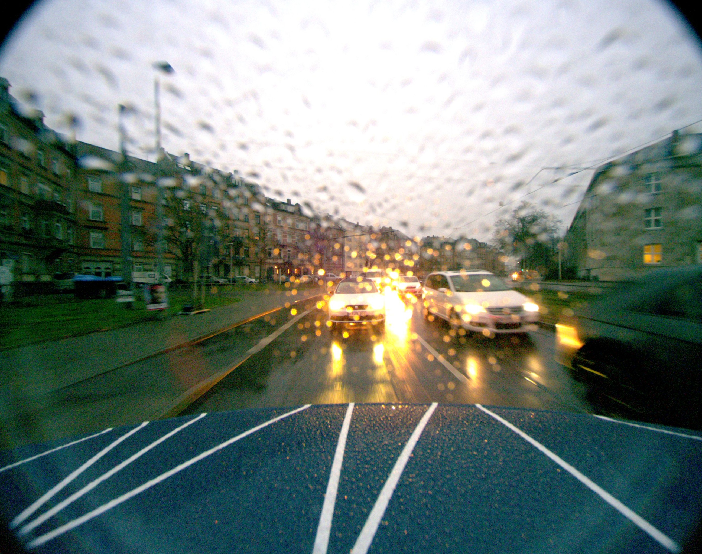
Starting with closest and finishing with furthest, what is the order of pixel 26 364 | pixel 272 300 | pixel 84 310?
1. pixel 26 364
2. pixel 84 310
3. pixel 272 300

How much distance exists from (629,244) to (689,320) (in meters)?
35.3

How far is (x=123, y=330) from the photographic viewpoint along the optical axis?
23.1 ft

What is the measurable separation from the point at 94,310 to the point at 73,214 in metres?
30.3

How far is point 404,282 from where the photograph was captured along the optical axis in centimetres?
1865

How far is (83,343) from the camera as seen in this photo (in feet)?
19.0

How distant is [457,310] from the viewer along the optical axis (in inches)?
238

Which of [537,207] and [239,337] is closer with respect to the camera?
[239,337]

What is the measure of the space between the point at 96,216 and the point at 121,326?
1481 inches

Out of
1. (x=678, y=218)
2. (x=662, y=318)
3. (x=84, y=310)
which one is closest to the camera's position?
(x=662, y=318)

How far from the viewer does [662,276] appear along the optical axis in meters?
24.0

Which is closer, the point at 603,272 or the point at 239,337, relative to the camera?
the point at 239,337

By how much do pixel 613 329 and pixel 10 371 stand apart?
8.47m

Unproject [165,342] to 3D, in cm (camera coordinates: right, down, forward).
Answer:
(-466, 157, 616)

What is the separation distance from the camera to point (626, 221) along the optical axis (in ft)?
83.8

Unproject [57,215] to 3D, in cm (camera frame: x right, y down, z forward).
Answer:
(-3010, -658, 2516)

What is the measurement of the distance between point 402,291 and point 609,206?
27106 mm

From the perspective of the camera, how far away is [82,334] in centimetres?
655

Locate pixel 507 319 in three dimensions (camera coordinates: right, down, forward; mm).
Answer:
(3346, 862, 5324)

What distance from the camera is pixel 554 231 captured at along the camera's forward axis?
52.5 metres

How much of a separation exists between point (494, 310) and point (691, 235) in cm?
3373

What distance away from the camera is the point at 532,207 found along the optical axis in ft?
178

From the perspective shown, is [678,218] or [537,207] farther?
[537,207]
